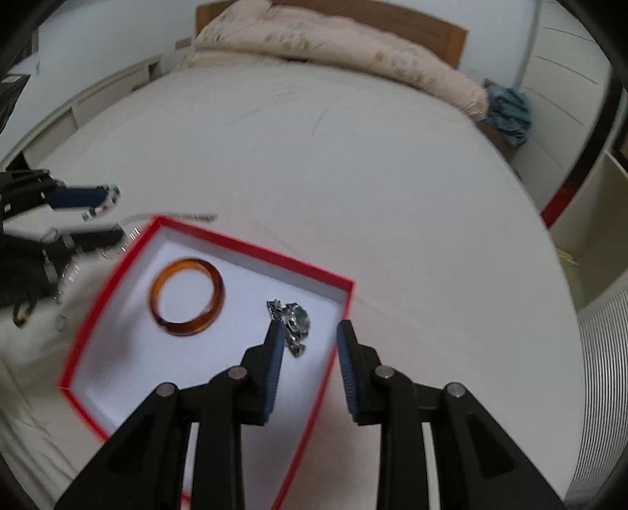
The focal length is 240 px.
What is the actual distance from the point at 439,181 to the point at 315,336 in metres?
0.346

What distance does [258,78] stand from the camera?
2.251ft

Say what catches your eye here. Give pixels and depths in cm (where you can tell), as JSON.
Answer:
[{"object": "bed", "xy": [353, 165], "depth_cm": 35.1}, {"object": "red-rimmed box", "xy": [251, 251], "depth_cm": 19.8}, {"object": "rolled beige quilt", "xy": [334, 43]}, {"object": "amber bangle", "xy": [187, 297]}, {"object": "silver watch", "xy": [294, 326], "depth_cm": 18.7}]

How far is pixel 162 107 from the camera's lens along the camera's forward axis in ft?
1.694

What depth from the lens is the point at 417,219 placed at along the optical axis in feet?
0.965

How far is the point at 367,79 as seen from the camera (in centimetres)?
81.8

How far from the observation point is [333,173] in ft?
1.089

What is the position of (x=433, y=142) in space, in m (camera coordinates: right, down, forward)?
(0.292, -0.287, 0.467)

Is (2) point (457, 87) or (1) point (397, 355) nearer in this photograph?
(1) point (397, 355)

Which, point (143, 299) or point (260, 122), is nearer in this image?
point (143, 299)

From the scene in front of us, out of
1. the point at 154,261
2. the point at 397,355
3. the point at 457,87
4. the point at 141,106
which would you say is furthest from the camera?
the point at 457,87

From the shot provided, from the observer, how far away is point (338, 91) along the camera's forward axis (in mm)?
619

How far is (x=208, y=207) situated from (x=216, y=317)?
0.148 meters

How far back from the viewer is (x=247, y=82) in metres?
0.638

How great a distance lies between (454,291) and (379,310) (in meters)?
0.100

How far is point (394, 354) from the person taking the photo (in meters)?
0.192

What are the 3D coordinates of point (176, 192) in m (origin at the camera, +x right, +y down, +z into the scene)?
(-0.186, -0.098, 0.286)

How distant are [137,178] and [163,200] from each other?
4.20 inches
